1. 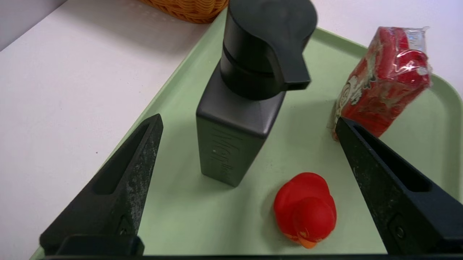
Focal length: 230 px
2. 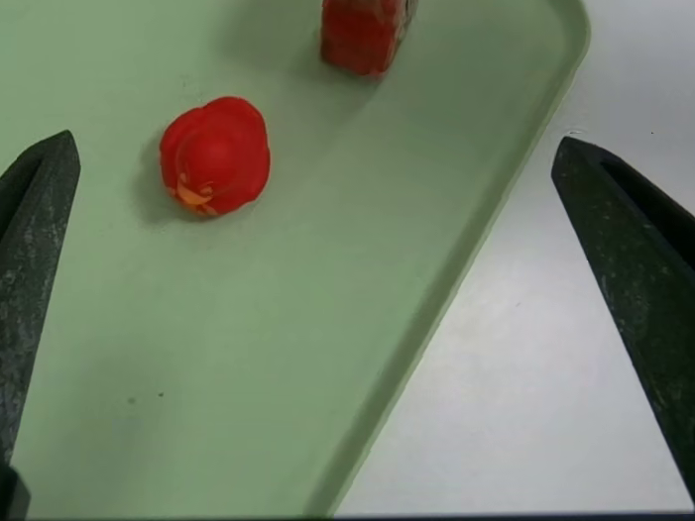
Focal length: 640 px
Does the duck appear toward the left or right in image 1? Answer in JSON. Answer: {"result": "right"}
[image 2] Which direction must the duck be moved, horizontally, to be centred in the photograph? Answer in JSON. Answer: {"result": "right"}
